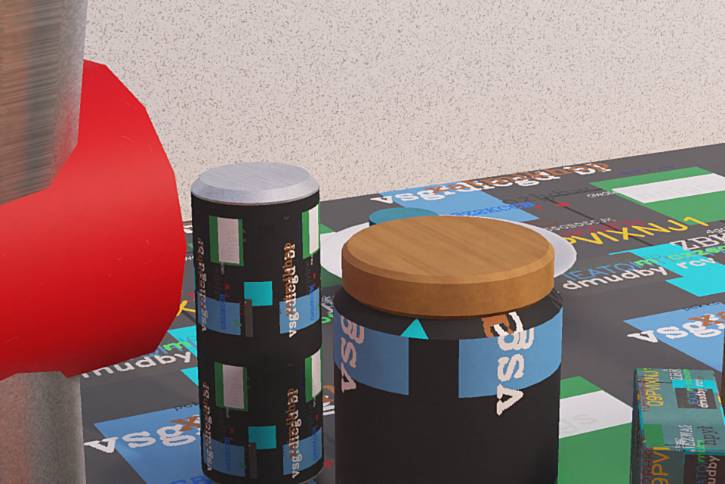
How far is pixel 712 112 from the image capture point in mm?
1389

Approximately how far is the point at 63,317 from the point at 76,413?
4.9 cm

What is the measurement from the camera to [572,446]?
775 mm

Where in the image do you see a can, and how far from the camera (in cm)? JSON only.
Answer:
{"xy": [258, 323], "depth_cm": 70.2}

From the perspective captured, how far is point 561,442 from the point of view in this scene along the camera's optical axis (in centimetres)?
78.0

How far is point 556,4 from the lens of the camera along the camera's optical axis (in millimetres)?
1295

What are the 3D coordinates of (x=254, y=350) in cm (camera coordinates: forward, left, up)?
(70.5, 4.4, -4.4)

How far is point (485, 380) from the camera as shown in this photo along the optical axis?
566 mm

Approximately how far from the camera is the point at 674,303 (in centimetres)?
95.8

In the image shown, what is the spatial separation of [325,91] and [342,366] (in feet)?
2.15

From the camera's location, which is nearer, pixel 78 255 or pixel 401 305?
pixel 78 255

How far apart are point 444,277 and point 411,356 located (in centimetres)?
2.9

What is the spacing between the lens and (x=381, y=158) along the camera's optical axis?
4.139ft

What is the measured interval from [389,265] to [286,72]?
653mm

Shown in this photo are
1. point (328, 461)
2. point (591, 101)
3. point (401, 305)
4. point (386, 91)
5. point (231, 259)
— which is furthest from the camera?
point (591, 101)

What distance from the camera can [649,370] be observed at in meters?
0.62

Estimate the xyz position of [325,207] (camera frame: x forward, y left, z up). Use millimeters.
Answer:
(1146, 25, 23)

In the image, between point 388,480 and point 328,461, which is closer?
point 388,480
